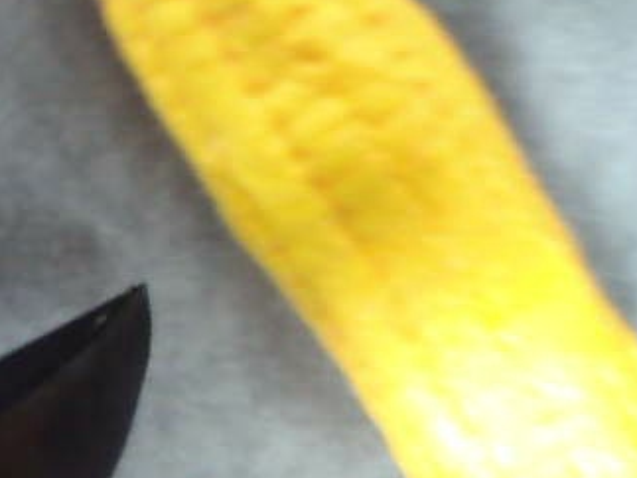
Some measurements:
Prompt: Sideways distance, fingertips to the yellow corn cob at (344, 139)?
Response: left 1.4 cm

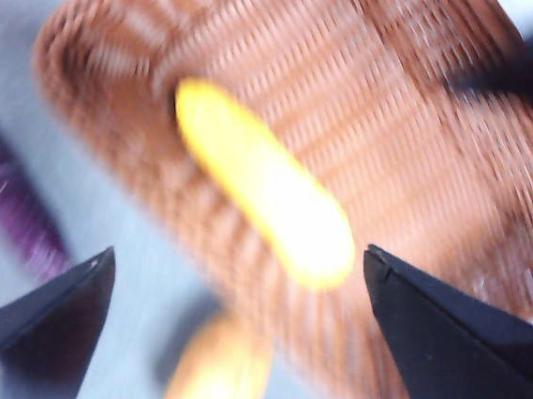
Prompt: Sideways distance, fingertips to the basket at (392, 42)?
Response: right 10.2 cm

